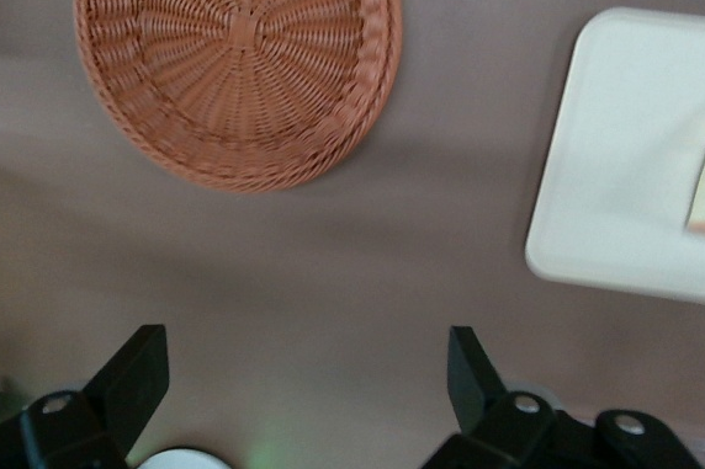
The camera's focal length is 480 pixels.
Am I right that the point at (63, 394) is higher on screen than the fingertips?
No.
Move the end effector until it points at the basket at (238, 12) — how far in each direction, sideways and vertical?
Go 8.9 cm left and 16.1 cm up.
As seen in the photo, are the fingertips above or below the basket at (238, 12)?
The fingertips appear below the basket at (238, 12) in the photo.
